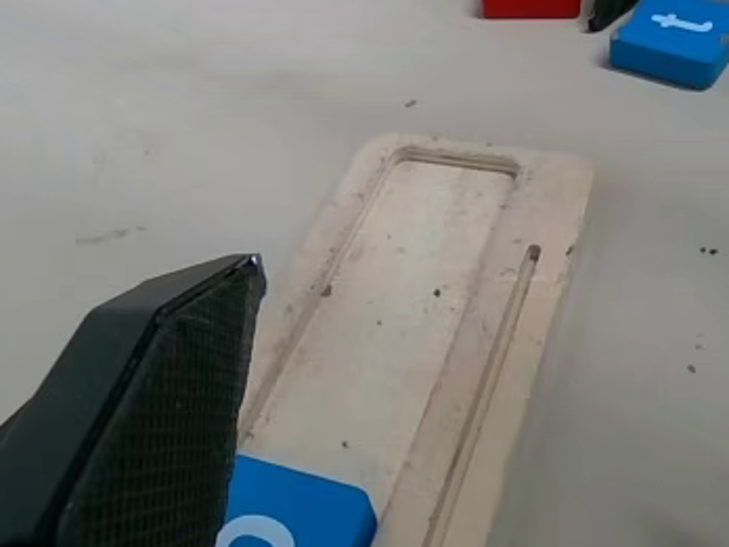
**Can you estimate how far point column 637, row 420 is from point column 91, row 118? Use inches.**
7.1

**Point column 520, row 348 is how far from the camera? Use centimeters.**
16.7

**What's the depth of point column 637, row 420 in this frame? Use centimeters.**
15.3

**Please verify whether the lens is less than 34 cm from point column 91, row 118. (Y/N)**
Y

